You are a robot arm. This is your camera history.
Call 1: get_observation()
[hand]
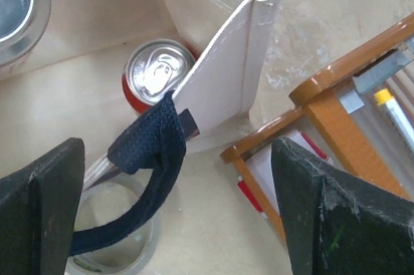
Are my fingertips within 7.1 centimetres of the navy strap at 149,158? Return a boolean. true
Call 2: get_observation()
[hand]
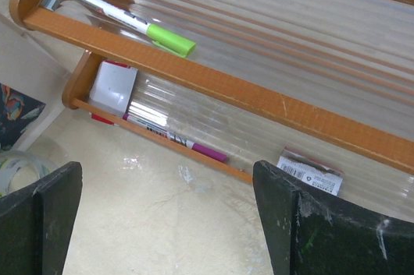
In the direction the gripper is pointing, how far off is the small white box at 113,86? 22.4 centimetres forward.
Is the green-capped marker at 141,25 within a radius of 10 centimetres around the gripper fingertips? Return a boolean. false
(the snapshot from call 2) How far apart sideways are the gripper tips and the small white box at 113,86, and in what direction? 7.3 centimetres to the left, roughly.
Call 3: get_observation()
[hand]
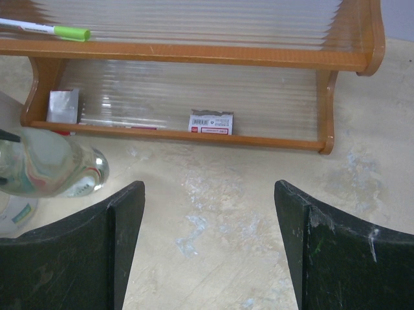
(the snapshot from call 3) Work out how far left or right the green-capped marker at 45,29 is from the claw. Something like 19.6 centimetres to the left.
